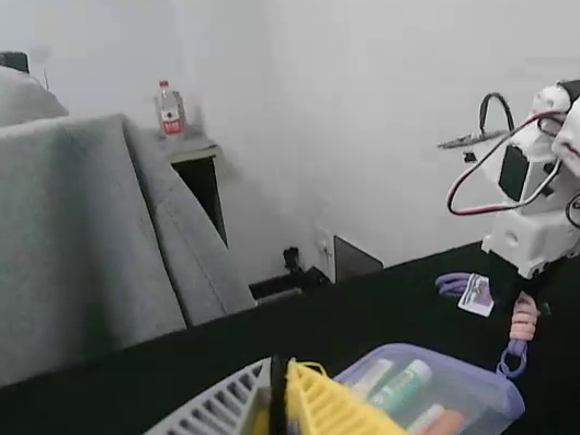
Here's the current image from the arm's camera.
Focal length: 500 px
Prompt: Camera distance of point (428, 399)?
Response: It's 392 mm away.

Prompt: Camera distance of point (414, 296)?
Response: It's 506 mm away.

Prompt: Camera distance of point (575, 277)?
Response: It's 516 mm away.

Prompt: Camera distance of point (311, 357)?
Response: It's 442 mm away.

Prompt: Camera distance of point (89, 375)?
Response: It's 461 mm away.

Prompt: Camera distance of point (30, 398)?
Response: It's 445 mm away.

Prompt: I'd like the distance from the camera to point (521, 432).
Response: Depth: 357 mm.

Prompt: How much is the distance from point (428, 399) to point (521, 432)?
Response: roughly 69 mm

